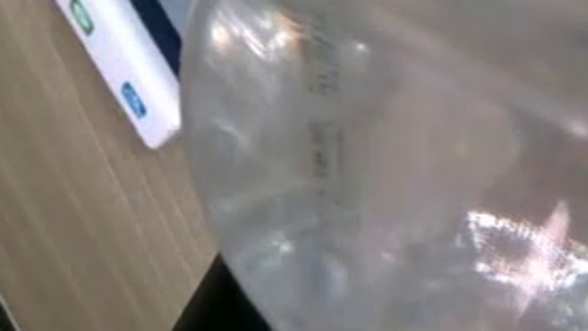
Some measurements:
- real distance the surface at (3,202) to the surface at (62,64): 7.3 cm
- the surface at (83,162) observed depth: 37.5 cm
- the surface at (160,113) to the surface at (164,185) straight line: 5.4 cm
